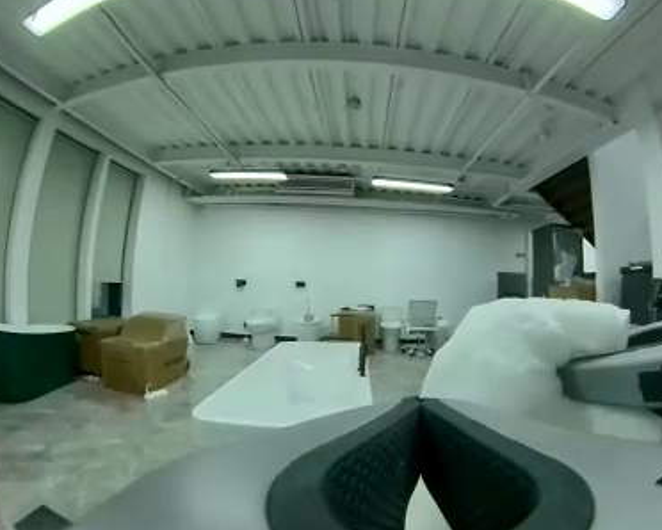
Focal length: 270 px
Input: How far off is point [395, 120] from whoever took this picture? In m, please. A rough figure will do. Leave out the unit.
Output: 2.7
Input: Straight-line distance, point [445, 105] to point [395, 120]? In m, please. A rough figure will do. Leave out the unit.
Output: 0.6
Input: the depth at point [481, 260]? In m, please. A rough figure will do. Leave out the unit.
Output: 4.5
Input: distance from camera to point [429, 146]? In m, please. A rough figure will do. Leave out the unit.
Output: 3.1
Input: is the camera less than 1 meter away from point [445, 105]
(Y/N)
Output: N
